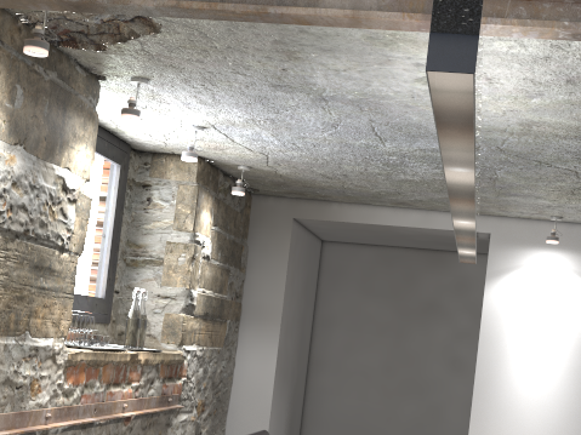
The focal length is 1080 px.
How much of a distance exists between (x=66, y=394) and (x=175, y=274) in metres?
1.75

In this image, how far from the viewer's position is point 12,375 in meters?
3.68

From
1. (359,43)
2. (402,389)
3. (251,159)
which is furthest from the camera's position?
(402,389)

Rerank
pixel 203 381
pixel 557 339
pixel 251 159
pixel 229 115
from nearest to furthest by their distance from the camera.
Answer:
pixel 229 115 < pixel 251 159 < pixel 203 381 < pixel 557 339

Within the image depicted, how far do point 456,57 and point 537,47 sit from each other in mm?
1724

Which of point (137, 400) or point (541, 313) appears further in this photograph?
point (541, 313)

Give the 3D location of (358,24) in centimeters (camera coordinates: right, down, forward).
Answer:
(18, -51, 291)

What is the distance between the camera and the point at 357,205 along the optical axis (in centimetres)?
712

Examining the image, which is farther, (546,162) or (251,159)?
(251,159)

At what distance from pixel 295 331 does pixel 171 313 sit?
6.53 ft

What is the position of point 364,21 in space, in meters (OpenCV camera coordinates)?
(0.19, -0.51, 2.87)

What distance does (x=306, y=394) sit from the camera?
837 centimetres

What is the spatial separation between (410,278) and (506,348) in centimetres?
162

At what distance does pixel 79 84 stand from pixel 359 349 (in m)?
4.70

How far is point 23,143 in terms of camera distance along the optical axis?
12.0 feet

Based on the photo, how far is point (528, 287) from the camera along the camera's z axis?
6856mm

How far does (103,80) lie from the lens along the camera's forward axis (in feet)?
14.2

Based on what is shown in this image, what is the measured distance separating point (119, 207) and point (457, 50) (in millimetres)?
4271

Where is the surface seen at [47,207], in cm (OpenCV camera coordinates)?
(-87, -3, 386)

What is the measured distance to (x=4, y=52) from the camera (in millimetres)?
3467

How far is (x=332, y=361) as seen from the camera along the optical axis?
330 inches

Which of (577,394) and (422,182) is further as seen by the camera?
(577,394)

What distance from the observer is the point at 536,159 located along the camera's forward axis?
4931 mm
